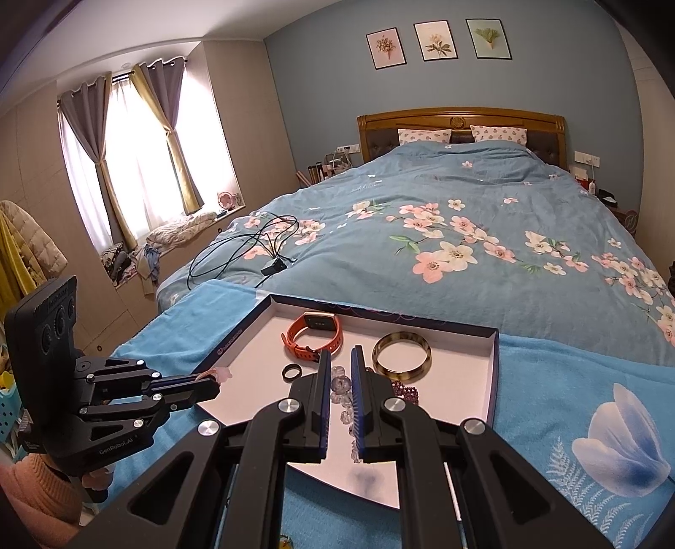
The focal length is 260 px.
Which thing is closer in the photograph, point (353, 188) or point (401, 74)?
point (353, 188)

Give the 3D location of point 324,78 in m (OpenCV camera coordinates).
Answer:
(-0.143, -2.081, 1.889)

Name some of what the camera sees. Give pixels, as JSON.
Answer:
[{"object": "clear crystal bead bracelet", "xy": [341, 384]}]

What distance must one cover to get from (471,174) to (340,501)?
1422mm

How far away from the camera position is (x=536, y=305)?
13.82 inches

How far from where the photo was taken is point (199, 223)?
1.985m

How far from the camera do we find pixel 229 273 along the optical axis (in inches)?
30.27

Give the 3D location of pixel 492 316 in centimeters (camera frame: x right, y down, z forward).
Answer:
(25.1, 3.9, 37.0)

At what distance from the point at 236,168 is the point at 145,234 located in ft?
3.509

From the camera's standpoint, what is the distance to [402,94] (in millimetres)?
1678

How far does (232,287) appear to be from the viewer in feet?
1.526

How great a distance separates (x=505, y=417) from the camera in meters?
0.175

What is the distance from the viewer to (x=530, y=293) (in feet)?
1.232

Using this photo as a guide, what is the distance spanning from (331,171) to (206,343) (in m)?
2.342

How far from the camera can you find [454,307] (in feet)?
1.333

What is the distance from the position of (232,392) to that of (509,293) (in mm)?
455

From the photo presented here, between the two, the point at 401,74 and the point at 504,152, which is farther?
the point at 401,74

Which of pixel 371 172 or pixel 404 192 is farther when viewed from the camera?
pixel 371 172
